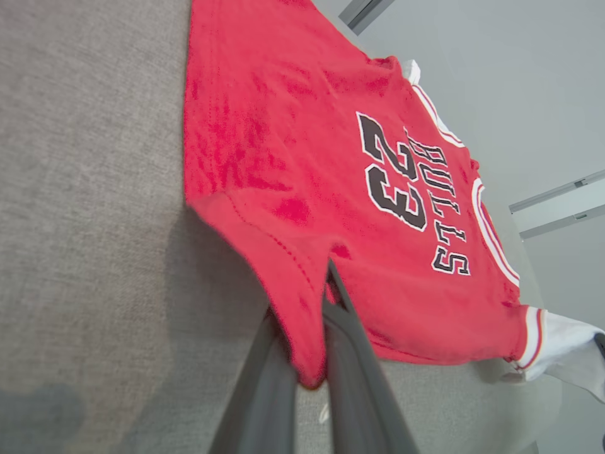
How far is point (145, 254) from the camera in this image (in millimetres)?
119

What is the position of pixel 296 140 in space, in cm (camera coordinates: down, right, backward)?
(-5.0, -0.4, -17.7)

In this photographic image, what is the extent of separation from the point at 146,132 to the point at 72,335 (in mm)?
80

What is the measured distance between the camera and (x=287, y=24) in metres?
0.21

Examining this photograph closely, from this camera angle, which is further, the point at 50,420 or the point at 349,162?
the point at 349,162

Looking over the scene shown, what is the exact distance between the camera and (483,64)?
59.3cm

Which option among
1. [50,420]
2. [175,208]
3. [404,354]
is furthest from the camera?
[404,354]

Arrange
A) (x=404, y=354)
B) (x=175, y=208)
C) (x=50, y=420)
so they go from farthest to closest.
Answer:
(x=404, y=354), (x=175, y=208), (x=50, y=420)

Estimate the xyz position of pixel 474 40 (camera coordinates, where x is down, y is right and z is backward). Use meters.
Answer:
(-0.350, 0.321, -0.546)

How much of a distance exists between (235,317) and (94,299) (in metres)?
0.05

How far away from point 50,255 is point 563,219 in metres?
1.23

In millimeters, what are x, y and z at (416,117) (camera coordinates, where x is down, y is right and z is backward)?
(-112, 116, -307)

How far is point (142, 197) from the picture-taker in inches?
4.80

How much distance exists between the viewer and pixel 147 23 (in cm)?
14.0

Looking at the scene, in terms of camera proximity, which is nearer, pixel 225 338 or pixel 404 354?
pixel 225 338

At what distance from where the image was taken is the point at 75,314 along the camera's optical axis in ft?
0.33

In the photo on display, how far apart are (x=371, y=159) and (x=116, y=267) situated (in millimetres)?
171

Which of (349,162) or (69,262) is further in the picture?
(349,162)

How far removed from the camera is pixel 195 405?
11.8cm

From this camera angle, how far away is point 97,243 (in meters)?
0.11

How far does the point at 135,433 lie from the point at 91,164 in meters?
0.09

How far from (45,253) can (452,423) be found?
0.26 meters

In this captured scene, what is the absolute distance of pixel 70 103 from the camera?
0.11 m
